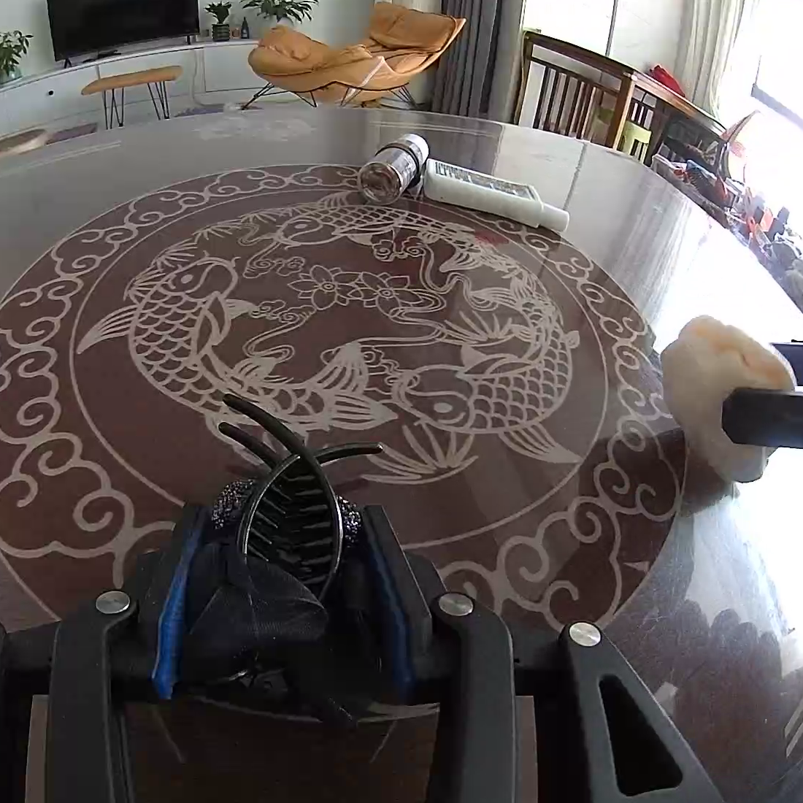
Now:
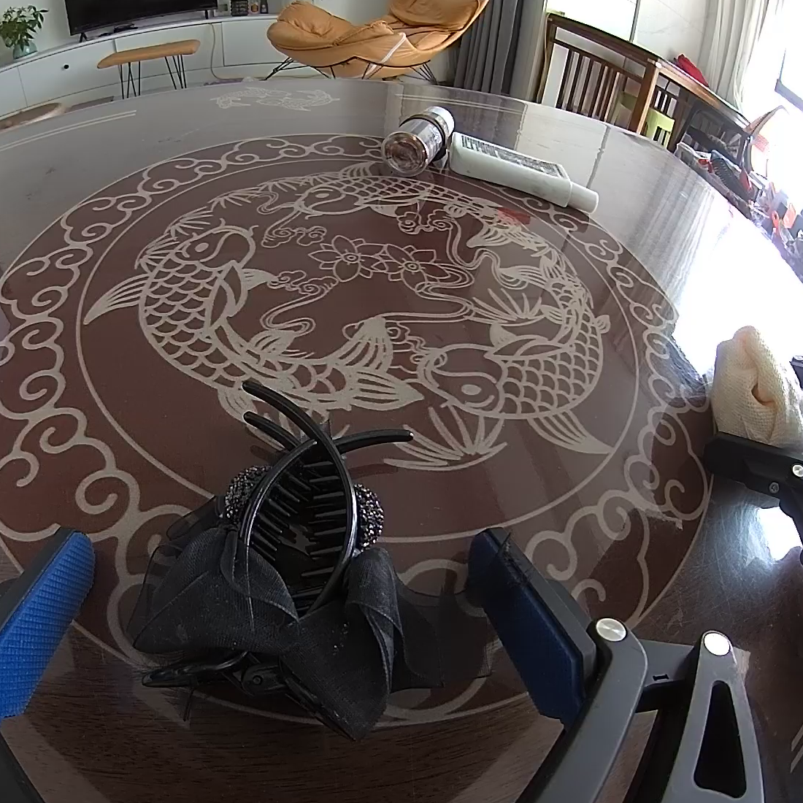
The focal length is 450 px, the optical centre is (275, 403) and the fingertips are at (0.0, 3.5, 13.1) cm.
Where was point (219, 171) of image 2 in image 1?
[202, 203]
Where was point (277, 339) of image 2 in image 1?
[259, 366]
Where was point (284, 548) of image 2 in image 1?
[275, 559]
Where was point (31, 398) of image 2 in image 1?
[28, 424]
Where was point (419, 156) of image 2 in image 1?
[393, 185]
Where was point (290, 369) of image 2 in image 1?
[271, 394]
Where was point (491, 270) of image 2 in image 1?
[463, 293]
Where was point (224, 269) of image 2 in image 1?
[208, 300]
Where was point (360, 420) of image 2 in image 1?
[337, 439]
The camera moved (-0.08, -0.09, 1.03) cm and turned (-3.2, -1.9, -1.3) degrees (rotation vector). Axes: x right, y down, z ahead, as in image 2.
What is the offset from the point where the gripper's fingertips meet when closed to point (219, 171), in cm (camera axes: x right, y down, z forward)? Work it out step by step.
Same point in image 1: (202, 203)
Lens distortion: too large to triangulate
Depth: about 24.2 cm
Right of the camera: about -3.3 cm
Down from the camera: about -13.9 cm
Offset = (right, down, depth) - fingertips = (-3.3, -13.9, 24.2) - (0.0, 3.5, 13.1) = (-3.3, -17.4, 11.1) cm
Is that point where the fingertips would close? no
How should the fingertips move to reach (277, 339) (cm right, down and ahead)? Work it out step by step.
Same point in image 1: (259, 366)
Lens distortion: small
With the camera's turn undone = (259, 366) rotated by (3.2, 1.9, 1.3) degrees = (275, 340)
Parallax in x = 275 - 277 = -2 px, too small to triangulate
Depth: about 15.7 cm
Right of the camera = (x - centre x) * depth / focal length = (277 - 275) * 15.7 / 450 = 0.1 cm
Down from the camera = (y - centre y) * depth / focal length = (339 - 403) * 15.7 / 450 = -2.2 cm
Offset = (right, down, depth) - fingertips = (0.1, -2.2, 15.7) - (0.0, 3.5, 13.1) = (0.1, -5.7, 2.6) cm
Is that point where the fingertips would close? no
